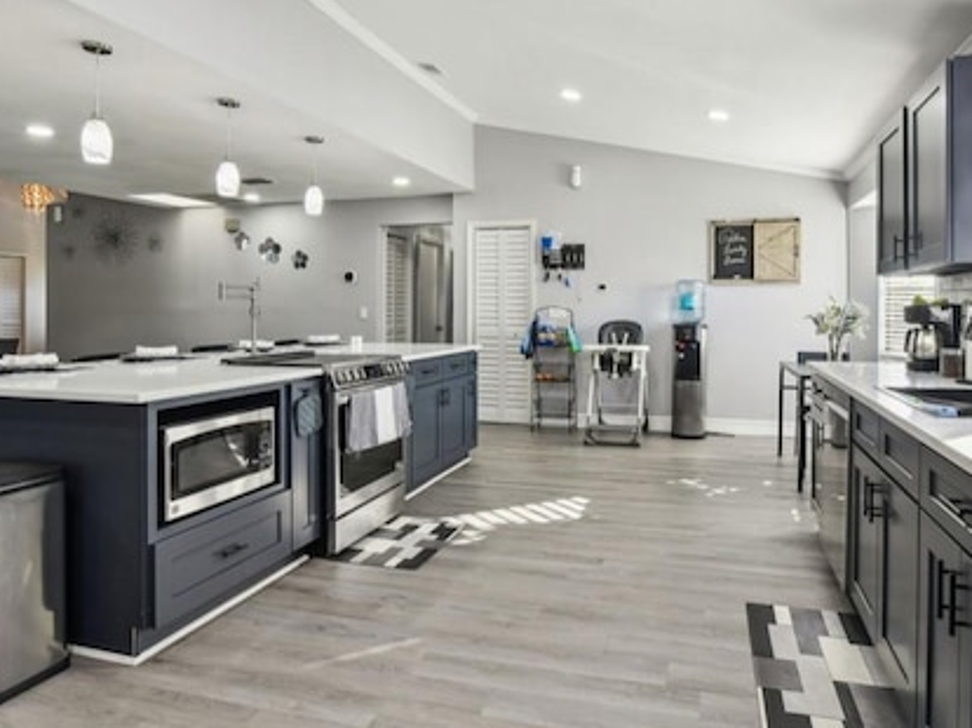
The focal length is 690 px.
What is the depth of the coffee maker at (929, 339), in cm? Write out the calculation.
Edge pixels: (933, 301), (933, 371)
True size: about 33.7 cm
Size in pixels = 371 - 301 = 70 px
Distance from the camera = focal length * true size / size in pixels = 690 * 33.7 / 70 = 332.2 cm
